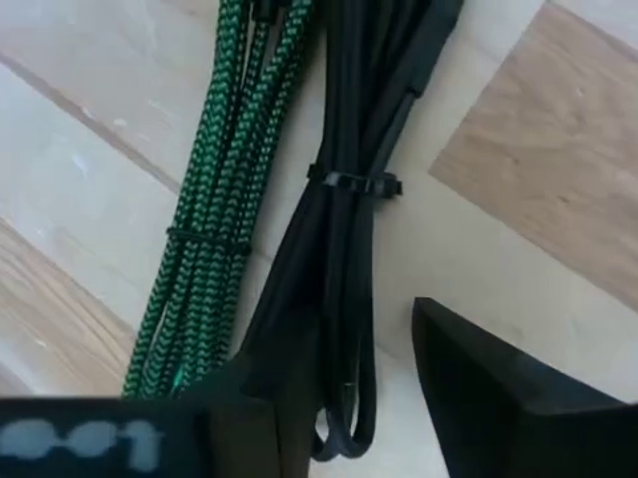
Estimate the camera's range to pixel (262, 371).

Approx. 0.068 meters

If you measured straight from pixel (215, 283) to pixel (483, 185) with a ruler, what would you get?

Approx. 0.070 meters

Which of pixel (609, 331) and pixel (105, 351) is at the greater distance from the camera?

Pixel (105, 351)

Can you tell me which is farther away, pixel (104, 102) or pixel (548, 264)?

Pixel (104, 102)

how far away is pixel (215, 283) from the camera in this shot

Approx. 0.112 meters

How far away from the viewer does pixel (483, 185) sit?

Approx. 0.099 meters

